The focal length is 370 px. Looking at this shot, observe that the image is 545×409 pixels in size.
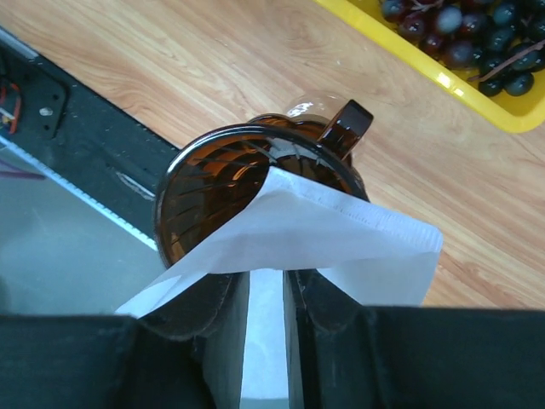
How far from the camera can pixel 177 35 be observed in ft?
1.143

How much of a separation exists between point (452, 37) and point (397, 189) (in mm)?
139

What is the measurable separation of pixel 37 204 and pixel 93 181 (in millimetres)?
104

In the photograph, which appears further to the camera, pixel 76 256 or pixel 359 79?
pixel 76 256

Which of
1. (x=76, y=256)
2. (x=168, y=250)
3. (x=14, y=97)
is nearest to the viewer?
(x=168, y=250)

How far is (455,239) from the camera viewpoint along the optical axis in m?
0.360

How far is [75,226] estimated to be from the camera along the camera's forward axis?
1.526 feet

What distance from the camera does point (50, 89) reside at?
1.288 ft

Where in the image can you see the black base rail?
(69,111)

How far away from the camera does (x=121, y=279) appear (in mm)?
480

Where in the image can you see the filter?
[325, 234]

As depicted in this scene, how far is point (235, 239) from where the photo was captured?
0.132m

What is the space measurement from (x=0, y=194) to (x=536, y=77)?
60.2cm

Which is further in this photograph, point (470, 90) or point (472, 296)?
point (472, 296)

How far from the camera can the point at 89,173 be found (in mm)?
427

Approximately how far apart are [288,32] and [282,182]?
0.217 m

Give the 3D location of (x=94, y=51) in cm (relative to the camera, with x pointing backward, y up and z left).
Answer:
(-37.4, 16.0, 18.6)

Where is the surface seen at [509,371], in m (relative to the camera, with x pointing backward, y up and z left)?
(-0.031, -0.014, -0.020)

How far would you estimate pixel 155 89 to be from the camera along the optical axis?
14.72 inches
